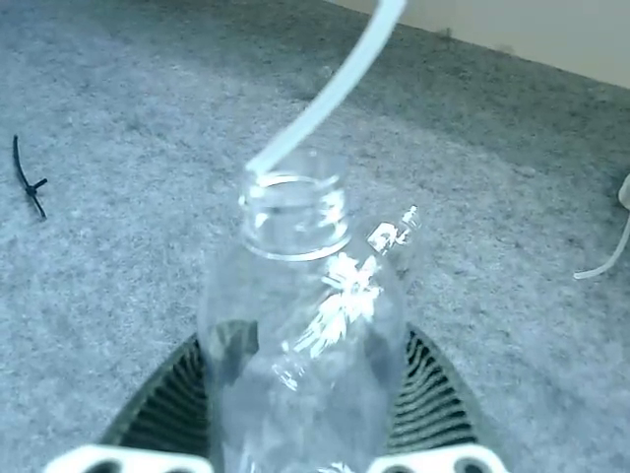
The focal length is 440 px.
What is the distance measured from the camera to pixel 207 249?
249 millimetres

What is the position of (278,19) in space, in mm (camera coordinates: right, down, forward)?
(-53, -236, 483)

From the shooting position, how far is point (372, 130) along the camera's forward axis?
334 millimetres

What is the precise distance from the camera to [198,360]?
0.104m

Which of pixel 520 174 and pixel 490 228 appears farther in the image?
pixel 520 174

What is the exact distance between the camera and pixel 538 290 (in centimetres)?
23.4

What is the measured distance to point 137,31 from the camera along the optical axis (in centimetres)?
45.9

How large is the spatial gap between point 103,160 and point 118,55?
168 mm

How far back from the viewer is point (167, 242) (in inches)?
9.96

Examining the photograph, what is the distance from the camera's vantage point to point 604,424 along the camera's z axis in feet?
0.615

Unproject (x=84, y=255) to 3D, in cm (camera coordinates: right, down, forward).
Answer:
(-13.4, 1.0, 24.6)

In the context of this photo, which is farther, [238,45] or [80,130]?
[238,45]

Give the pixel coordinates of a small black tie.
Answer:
(27, 186)

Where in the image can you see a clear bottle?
(301,324)

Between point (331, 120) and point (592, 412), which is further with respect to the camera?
point (331, 120)

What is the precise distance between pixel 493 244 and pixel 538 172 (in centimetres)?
8.1

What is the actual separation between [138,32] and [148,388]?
0.465m

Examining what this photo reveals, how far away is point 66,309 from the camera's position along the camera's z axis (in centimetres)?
22.2

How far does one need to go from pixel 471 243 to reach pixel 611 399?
100 millimetres

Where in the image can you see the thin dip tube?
(330, 94)
